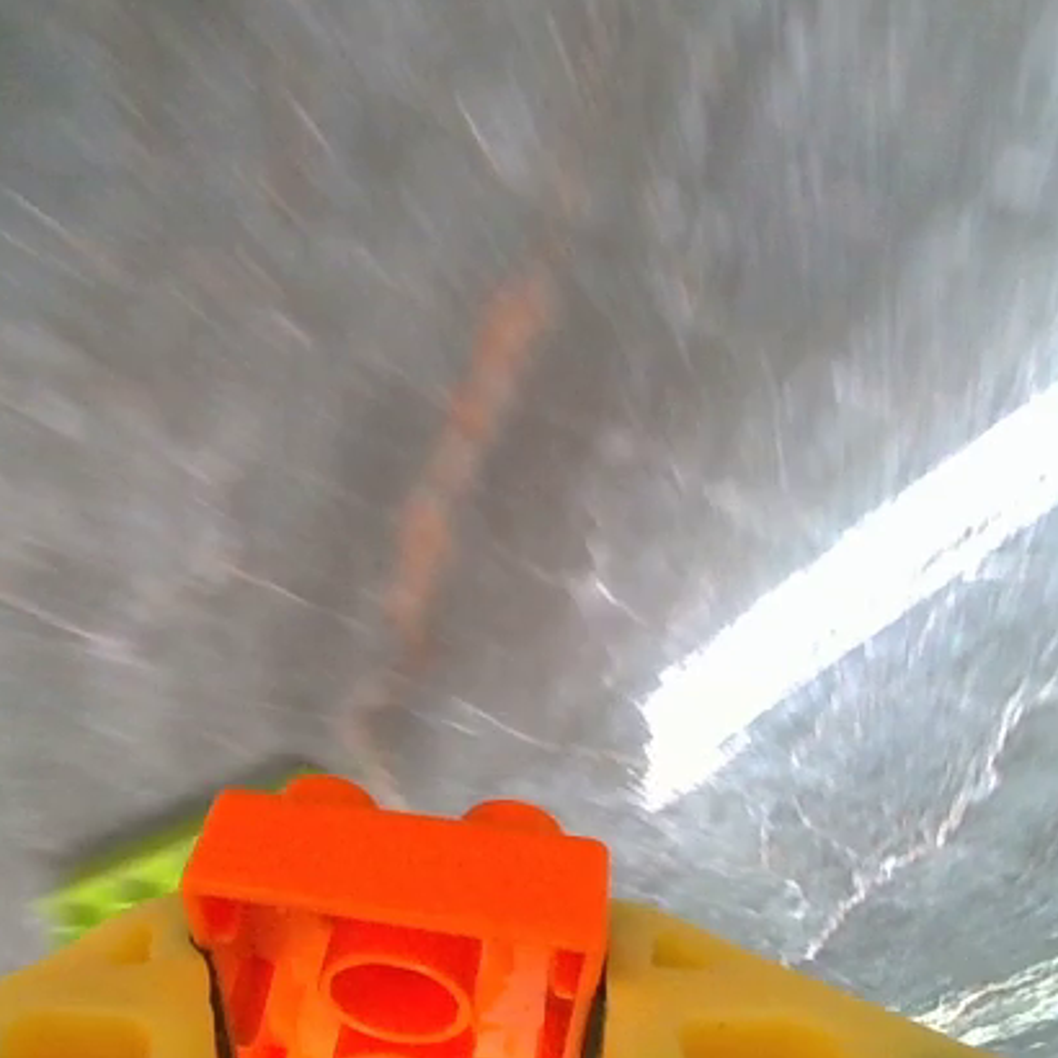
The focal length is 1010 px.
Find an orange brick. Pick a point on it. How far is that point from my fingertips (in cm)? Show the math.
Where the fingertips would meet: pixel (424, 959), depth ~ 9.3 cm
Orange brick: pixel (398, 989), depth ~ 8.5 cm
Ahead = object depth - fingertip depth = 8.5 - 9.3 = -0.8 cm
Right of the fingertips ~ -0.2 cm
Down from the fingertips ~ -0.1 cm
Straight-line distance = sqrt(ahead**2 + right**2 + down**2) = sqrt((-0.8)**2 + (-0.2)**2 + (-0.1)**2) = 0.8 cm
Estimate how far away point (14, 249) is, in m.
0.14
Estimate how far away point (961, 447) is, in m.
0.12
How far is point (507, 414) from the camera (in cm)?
13.2
